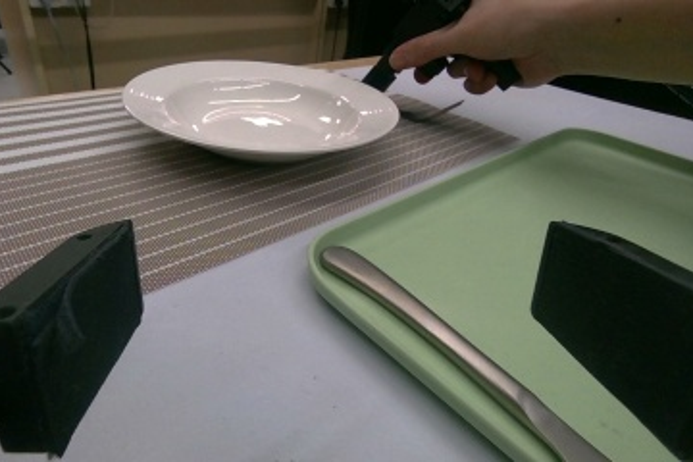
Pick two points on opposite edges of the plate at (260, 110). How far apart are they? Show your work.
Physical size ≈ 19.9 cm
Opposite edges: (129, 111), (397, 111)
Size in the image = 397 − 129 = 268 px
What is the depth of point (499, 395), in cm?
15.5
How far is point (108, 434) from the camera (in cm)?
13.8
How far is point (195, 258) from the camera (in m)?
0.216
